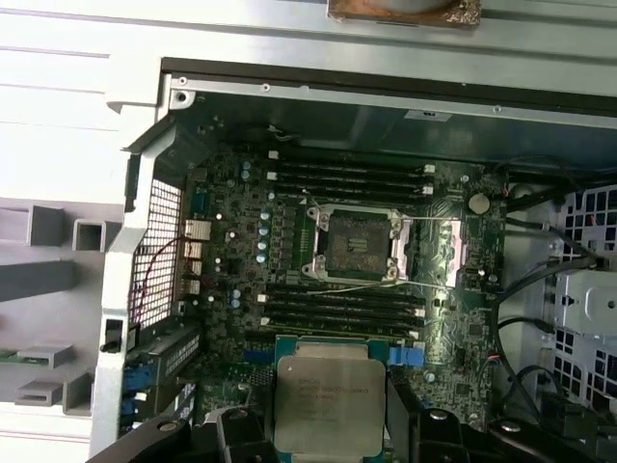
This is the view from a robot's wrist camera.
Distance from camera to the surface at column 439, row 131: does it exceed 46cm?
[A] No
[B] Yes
[A] No

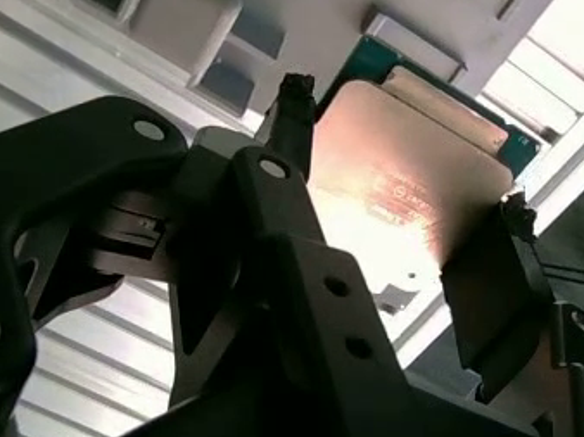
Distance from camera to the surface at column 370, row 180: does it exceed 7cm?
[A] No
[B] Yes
[B] Yes

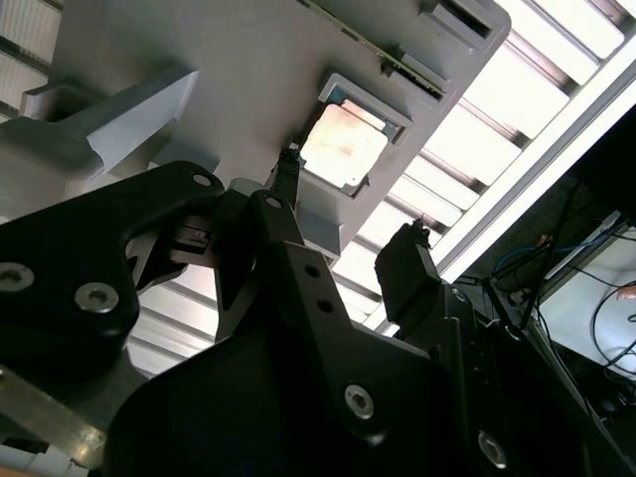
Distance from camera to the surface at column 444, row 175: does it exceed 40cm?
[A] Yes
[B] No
[B] No

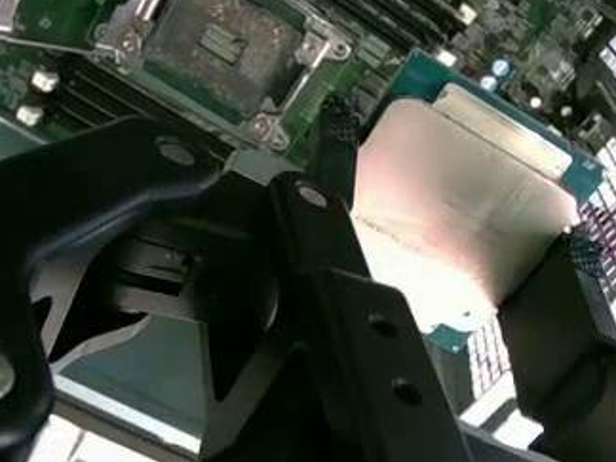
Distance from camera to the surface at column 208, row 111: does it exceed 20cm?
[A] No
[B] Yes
[B] Yes

